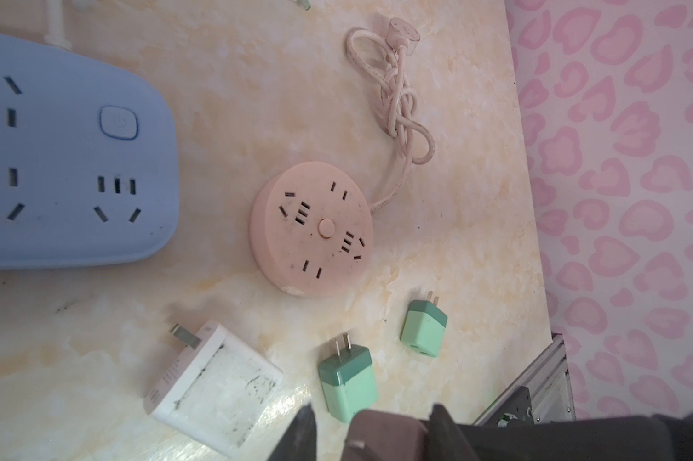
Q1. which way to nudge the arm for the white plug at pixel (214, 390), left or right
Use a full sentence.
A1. Compared with the jaws, the white plug at pixel (214, 390) is off to the left.

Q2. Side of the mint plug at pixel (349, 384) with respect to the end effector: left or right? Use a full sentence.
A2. Relative to my fingers, the mint plug at pixel (349, 384) is on my left.

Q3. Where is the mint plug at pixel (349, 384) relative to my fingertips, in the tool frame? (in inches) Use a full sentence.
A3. In the end effector's own frame, reaching the mint plug at pixel (349, 384) takes a move of 0.7 in to the left, 4.5 in down and 4.4 in forward.

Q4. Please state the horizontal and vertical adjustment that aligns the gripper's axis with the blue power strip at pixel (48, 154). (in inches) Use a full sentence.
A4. The in-plane displacement from the gripper axis to the blue power strip at pixel (48, 154) amounts to 5.9 in to the left and 2.4 in up.

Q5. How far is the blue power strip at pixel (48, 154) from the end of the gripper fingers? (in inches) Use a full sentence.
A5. The blue power strip at pixel (48, 154) lies roughly 7.1 in from the fingertips.

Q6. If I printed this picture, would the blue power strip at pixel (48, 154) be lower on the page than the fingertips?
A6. Nope.

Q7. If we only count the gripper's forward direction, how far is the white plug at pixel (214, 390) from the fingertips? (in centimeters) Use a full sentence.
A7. The axial distance from the jaws to the white plug at pixel (214, 390) is 6.2 cm.

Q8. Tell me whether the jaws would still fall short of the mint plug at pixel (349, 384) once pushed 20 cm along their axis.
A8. nope

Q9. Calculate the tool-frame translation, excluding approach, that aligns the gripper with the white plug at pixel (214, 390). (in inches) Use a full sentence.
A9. The alignment correction needed for the white plug at pixel (214, 390) in the tool frame is 3.6 in to the left and 2.4 in down.

